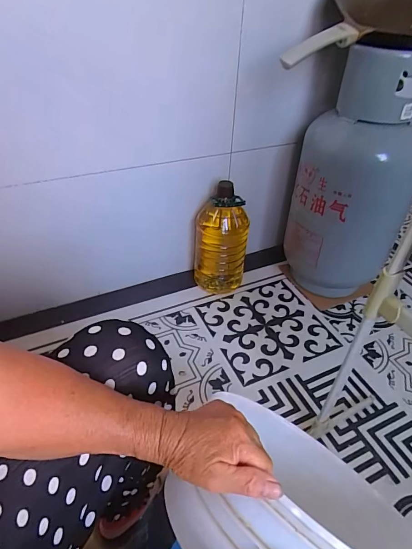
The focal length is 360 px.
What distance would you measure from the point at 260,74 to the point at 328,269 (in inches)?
22.55

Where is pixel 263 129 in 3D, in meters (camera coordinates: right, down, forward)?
(0.166, -0.417, 1.039)

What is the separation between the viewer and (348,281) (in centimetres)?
107.1

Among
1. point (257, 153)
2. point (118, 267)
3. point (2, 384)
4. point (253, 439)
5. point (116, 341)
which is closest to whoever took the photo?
point (2, 384)

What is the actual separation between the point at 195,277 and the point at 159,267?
12.7 centimetres

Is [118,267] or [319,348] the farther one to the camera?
[118,267]

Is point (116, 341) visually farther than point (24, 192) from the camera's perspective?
No

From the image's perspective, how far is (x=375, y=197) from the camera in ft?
2.811

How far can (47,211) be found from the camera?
0.930 metres

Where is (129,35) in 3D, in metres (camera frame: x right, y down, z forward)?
(-0.168, -0.524, 0.792)

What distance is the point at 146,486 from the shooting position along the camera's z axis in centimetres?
54.6

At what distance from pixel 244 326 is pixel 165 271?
1.117 feet

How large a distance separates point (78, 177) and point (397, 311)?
748 millimetres

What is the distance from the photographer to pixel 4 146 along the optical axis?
2.994 ft

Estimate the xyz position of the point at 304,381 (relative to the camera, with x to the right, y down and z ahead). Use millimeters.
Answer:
(254, 276, 930)

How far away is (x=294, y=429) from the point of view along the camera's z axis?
0.570m

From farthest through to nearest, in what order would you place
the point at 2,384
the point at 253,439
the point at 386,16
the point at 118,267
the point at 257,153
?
the point at 118,267 → the point at 257,153 → the point at 386,16 → the point at 253,439 → the point at 2,384

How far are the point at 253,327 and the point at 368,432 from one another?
38.8cm

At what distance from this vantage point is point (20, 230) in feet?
3.165

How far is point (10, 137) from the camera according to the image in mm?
908

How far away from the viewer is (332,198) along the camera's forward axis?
91.5cm

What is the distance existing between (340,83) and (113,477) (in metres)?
0.986

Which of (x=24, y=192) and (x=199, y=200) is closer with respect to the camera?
(x=24, y=192)
